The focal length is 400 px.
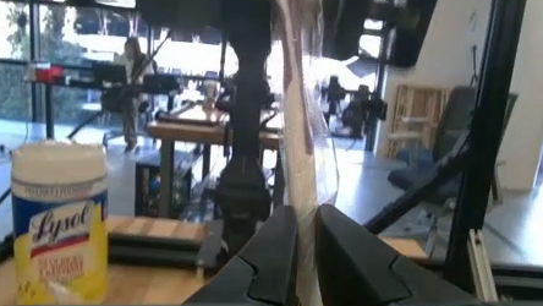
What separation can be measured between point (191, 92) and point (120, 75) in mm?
812

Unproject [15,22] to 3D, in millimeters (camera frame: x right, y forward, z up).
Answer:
(-2873, 4377, 1461)

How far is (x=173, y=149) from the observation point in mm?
1964

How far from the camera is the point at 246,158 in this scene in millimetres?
599

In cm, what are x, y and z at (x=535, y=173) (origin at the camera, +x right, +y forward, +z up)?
(273.9, 408.3, -20.9)

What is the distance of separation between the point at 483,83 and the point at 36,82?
4.587 m

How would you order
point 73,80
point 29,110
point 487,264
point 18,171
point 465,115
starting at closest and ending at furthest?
1. point 18,171
2. point 487,264
3. point 465,115
4. point 73,80
5. point 29,110

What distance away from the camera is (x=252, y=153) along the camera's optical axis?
23.59 inches

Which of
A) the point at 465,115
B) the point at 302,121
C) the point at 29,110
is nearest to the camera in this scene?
the point at 302,121

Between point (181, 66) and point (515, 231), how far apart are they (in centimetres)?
320.8

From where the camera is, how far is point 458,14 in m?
4.355

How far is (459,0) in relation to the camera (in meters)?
4.327

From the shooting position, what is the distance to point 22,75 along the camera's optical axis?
4.487 m

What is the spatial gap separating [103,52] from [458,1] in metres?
3.950

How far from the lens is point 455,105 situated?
9.117ft

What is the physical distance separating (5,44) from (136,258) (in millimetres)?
4900

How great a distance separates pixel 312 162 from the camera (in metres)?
0.122

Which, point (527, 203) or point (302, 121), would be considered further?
point (527, 203)

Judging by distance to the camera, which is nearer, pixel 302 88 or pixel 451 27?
pixel 302 88

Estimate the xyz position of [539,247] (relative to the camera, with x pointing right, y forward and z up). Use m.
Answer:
(1.943, 2.849, -0.686)

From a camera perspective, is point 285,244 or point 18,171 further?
point 18,171

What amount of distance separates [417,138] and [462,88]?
52.2 cm

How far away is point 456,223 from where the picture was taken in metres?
0.625
